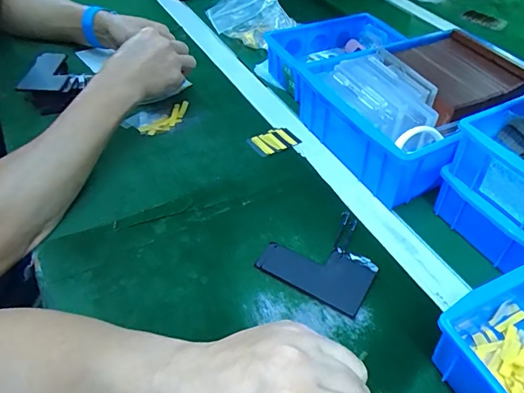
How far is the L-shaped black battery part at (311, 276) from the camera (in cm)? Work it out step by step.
Opposite edges: (267, 245), (365, 297)
Real size ≈ 10.8 cm
Apparent size = sqrt((365 - 267)^2 + (297 - 245)^2) = 111 px
Focal length ≈ 430 px
Depth = focal length * real size / apparent size = 430 * 10.8 / 111 = 41.8 cm
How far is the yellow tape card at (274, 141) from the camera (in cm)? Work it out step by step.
Opposite edges: (249, 142), (300, 141)
Real size ≈ 6.5 cm
Apparent size = sqrt((300 - 249)^2 + (142 - 141)^2) = 51 px
Depth = focal length * real size / apparent size = 430 * 6.5 / 51 = 54.8 cm
